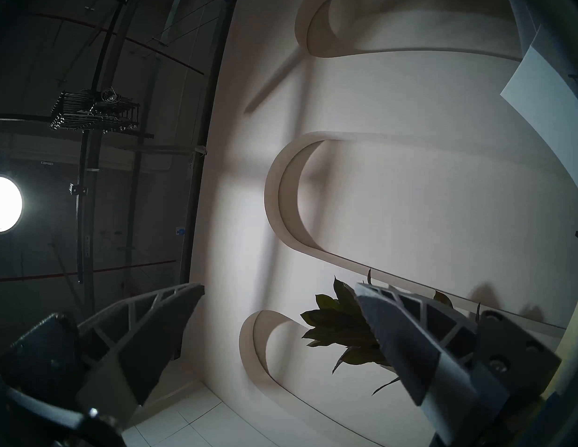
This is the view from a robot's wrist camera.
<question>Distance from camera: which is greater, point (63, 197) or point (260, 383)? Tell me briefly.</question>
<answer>Looks like point (63, 197).</answer>
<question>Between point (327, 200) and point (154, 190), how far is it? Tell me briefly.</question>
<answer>That's roughly 314 cm.</answer>
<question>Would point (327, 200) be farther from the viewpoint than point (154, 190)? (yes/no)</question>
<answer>no</answer>
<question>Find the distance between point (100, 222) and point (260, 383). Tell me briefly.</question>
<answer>313 cm or so.</answer>
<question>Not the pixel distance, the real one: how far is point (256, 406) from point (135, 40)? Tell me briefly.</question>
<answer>Looks like 476 cm.</answer>
